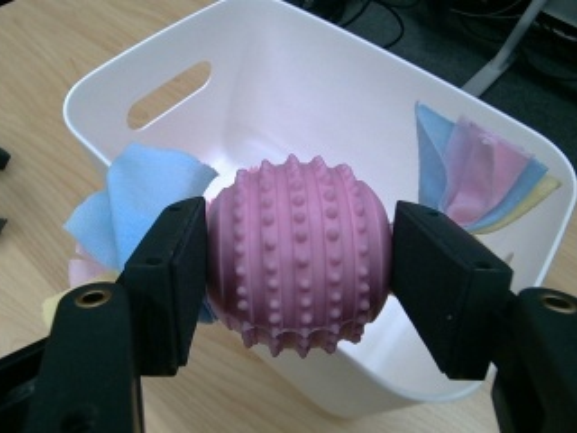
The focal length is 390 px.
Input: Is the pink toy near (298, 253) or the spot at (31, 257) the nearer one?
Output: the pink toy near (298, 253)
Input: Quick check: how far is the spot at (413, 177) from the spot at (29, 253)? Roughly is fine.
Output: around 322 mm
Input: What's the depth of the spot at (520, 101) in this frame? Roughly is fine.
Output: around 1482 mm
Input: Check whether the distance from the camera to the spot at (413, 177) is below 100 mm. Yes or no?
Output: no
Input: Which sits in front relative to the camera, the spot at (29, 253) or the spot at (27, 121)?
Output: the spot at (29, 253)
